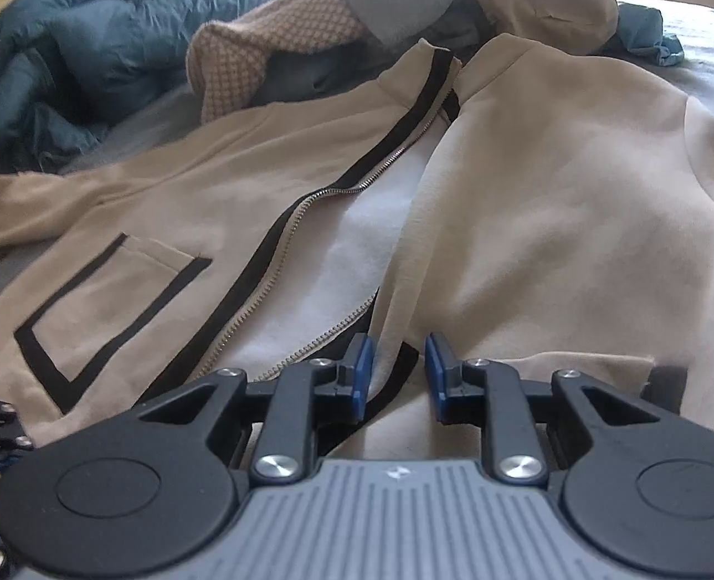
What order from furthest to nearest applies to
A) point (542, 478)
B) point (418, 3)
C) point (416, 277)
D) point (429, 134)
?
point (418, 3) → point (429, 134) → point (416, 277) → point (542, 478)

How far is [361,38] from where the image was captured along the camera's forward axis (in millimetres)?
418

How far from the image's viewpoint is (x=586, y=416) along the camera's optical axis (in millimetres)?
72

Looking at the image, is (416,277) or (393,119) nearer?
(416,277)

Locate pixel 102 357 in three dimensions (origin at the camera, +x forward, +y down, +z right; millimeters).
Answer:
(202, 40, -146)

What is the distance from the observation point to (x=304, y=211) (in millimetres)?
236

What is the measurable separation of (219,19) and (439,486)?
112.0 centimetres

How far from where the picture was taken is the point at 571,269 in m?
0.15

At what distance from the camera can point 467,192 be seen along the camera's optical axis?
0.644 feet

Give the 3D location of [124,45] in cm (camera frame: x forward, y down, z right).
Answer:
(68.6, -51.9, -53.3)

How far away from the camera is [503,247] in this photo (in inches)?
6.65

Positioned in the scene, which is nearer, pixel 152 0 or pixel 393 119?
pixel 393 119

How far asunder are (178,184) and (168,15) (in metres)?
0.75

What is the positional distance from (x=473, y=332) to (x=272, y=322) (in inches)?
3.59

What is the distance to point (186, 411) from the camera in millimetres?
89

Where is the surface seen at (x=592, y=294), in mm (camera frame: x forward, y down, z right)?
(136, 3, 87)

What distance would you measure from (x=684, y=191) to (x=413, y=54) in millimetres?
270

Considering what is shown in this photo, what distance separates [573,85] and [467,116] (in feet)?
0.25

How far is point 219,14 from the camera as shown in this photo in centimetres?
84.1

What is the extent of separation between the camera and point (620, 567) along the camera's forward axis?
0.04 meters

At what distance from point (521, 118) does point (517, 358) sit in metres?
0.16

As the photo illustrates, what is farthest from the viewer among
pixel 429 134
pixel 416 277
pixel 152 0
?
pixel 152 0

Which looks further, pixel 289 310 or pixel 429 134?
pixel 429 134
